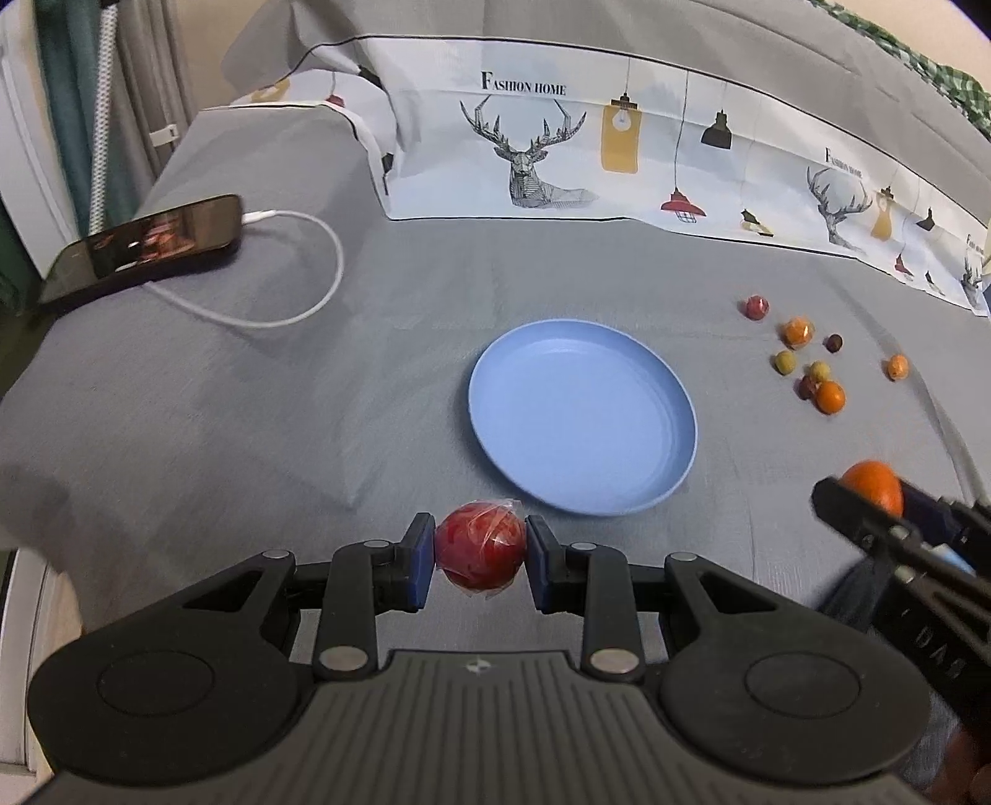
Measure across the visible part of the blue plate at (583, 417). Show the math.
True size ≈ 19.8 cm
Opposite edges: (476, 363), (688, 469)
Size in pixels = √((688 − 476)² + (469 − 363)²) = 237 px
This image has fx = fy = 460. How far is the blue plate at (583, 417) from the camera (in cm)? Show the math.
Distance from the camera = focal length × true size ÷ size in pixels = 460 × 19.8 ÷ 237 = 38.4 cm
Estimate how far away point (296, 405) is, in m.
0.299
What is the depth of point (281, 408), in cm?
28.2
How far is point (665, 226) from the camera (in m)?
0.586
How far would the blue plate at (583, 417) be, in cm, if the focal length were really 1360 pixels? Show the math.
Distance from the camera = focal length × true size ÷ size in pixels = 1360 × 19.8 ÷ 237 = 113.6 cm
